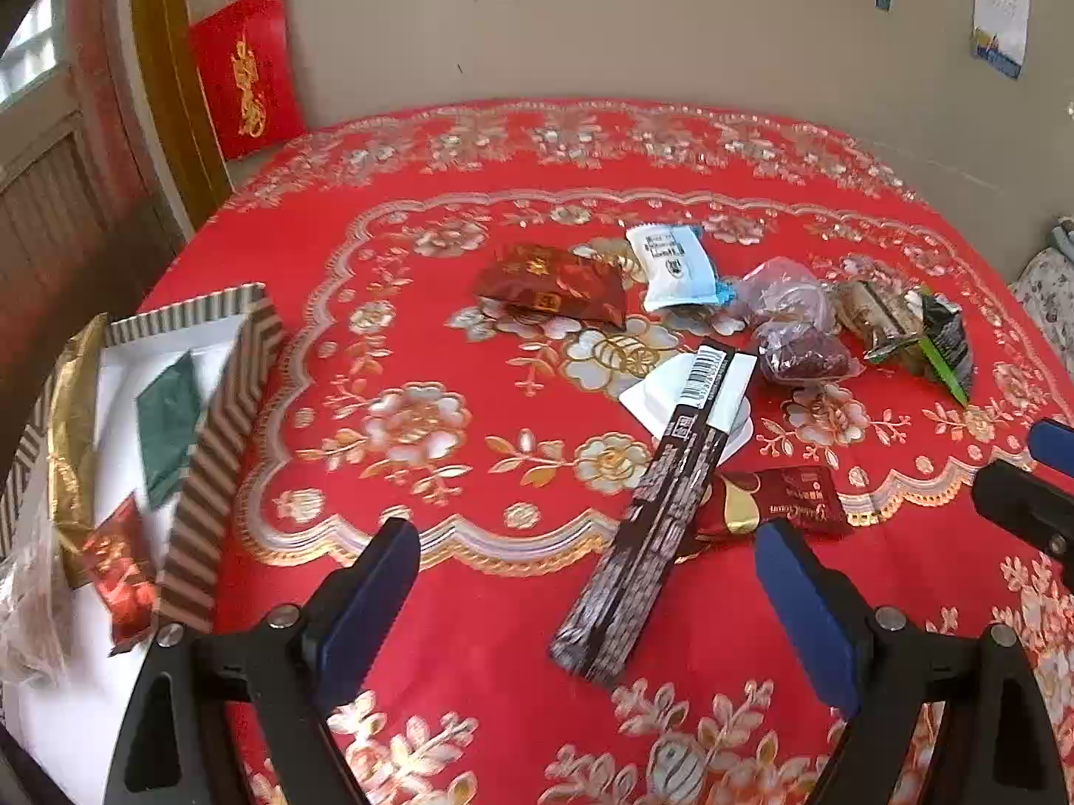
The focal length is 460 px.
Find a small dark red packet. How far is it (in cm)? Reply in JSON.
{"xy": [555, 281], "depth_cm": 22.0}
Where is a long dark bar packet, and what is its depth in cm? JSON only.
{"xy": [592, 645], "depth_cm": 13.1}
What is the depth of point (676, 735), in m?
0.12
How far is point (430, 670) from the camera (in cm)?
12.8
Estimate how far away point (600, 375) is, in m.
0.21
